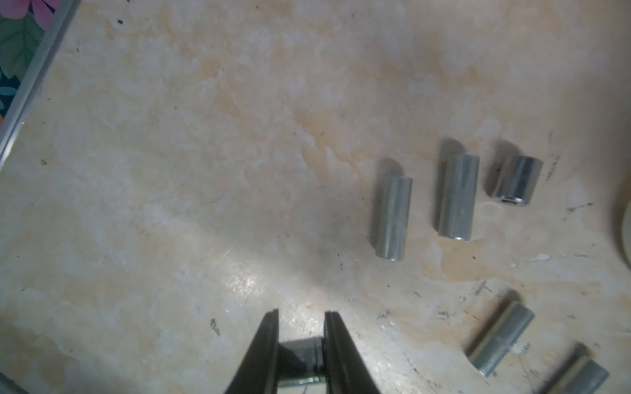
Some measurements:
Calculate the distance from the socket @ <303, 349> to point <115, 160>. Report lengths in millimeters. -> 180 mm
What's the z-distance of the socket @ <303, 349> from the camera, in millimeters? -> 79 mm
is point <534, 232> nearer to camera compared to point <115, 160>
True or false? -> true
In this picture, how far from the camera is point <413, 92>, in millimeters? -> 146 mm
